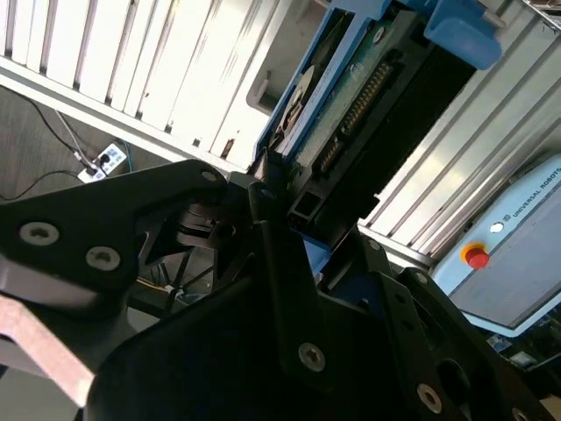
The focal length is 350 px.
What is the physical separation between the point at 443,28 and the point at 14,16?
1.604 ft

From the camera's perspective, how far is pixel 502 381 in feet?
0.281

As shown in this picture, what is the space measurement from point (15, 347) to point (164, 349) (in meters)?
0.037

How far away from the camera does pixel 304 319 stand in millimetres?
72

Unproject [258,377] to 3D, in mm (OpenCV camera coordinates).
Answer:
(-4, 31, 64)

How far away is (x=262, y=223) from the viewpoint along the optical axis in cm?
9.7

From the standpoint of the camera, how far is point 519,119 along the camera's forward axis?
0.443m

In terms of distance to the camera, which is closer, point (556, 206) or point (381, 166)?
point (381, 166)

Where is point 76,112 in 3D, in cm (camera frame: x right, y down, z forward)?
(-26.1, -12.4, 44.4)

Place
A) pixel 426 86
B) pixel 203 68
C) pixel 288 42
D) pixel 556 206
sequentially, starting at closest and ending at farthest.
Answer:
pixel 426 86
pixel 288 42
pixel 203 68
pixel 556 206

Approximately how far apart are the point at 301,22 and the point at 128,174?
0.351m

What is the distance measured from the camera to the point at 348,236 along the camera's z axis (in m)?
0.132

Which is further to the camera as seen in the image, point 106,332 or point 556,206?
point 556,206

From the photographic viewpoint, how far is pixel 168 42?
1.321 feet

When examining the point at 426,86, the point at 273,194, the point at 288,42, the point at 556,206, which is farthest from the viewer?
the point at 556,206

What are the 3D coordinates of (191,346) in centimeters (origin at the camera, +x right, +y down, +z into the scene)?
(-1.6, 2.5, 6.3)

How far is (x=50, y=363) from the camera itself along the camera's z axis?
0.063 meters

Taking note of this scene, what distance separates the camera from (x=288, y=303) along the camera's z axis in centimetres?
7.4

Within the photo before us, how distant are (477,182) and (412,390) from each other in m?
0.500

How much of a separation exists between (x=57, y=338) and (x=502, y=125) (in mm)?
524

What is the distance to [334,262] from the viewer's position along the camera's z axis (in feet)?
0.429

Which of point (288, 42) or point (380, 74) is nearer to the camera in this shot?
point (380, 74)

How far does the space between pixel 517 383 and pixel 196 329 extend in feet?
0.272
